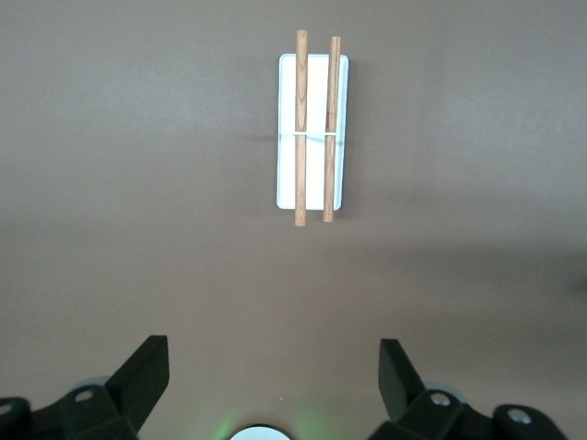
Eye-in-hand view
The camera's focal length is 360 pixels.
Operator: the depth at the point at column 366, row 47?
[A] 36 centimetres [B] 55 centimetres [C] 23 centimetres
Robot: B
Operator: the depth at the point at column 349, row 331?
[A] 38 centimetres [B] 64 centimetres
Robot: B
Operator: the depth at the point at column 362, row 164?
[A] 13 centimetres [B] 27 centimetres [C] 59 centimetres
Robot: C
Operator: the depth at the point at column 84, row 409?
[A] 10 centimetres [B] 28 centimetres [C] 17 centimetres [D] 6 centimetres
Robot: A
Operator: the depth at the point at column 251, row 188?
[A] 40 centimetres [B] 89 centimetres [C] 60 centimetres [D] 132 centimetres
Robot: C
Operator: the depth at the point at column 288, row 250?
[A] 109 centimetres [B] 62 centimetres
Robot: B
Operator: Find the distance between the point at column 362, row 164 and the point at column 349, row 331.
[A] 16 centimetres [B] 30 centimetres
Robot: B
